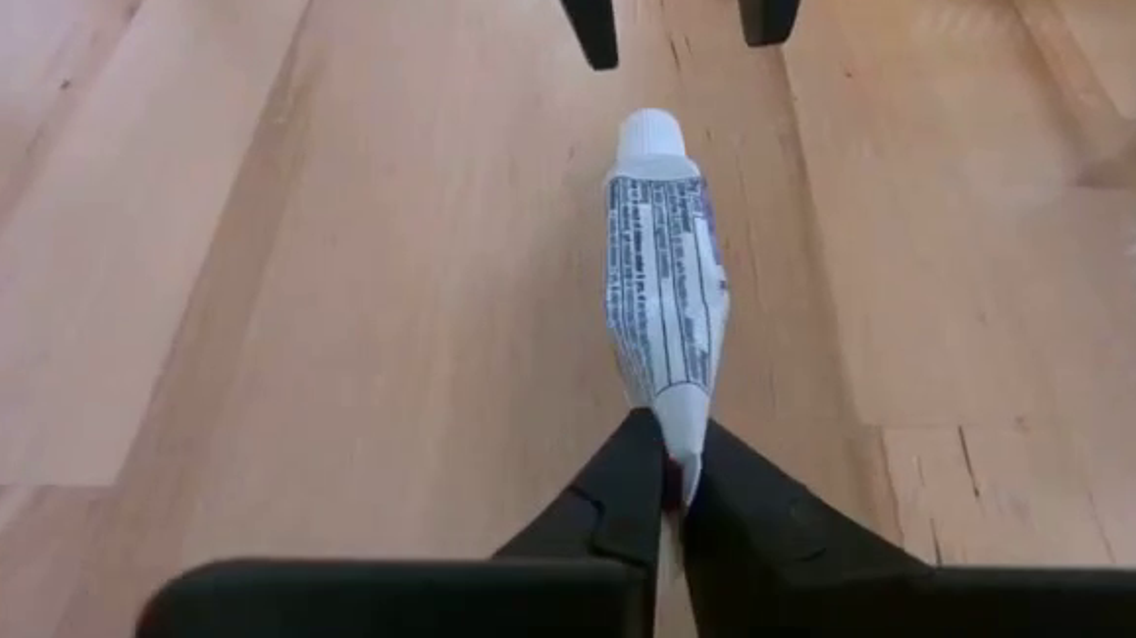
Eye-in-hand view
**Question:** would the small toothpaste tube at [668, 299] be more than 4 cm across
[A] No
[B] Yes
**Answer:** A

